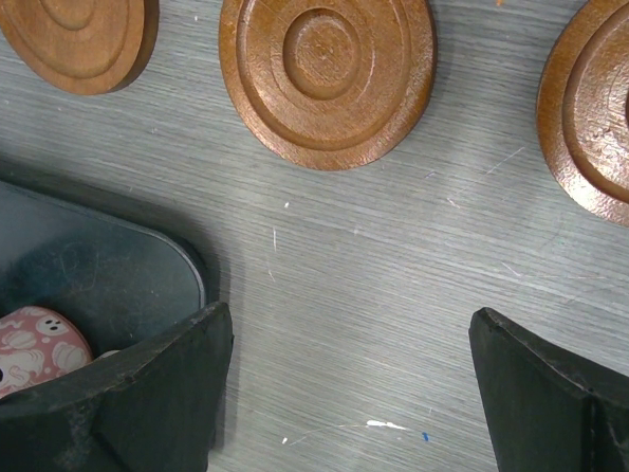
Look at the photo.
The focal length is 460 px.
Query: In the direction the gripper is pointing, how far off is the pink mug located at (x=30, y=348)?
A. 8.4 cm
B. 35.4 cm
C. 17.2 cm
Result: A
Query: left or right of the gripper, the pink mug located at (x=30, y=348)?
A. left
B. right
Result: A
